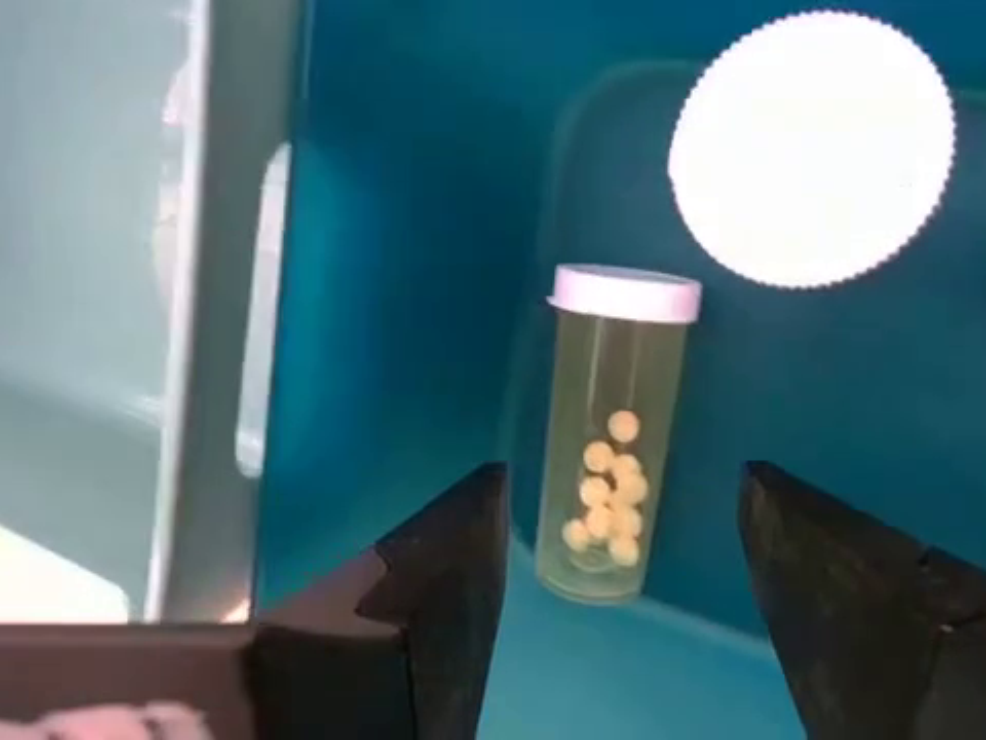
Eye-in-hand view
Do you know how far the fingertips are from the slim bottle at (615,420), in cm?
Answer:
1.7
